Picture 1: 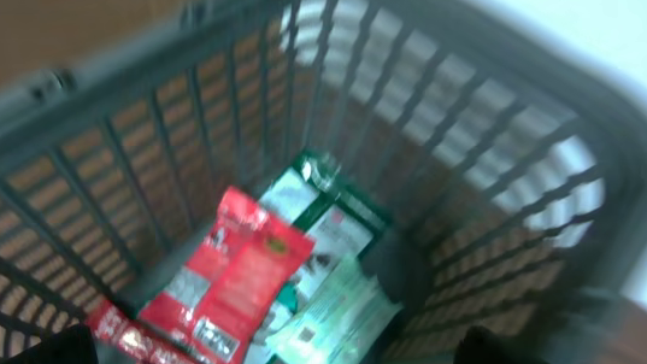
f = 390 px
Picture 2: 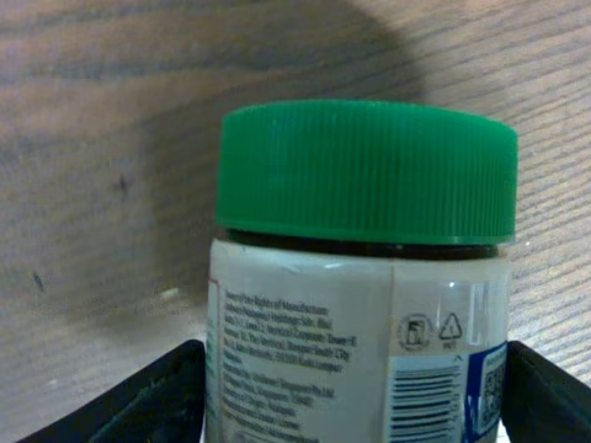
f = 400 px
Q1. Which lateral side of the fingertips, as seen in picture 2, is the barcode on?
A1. right

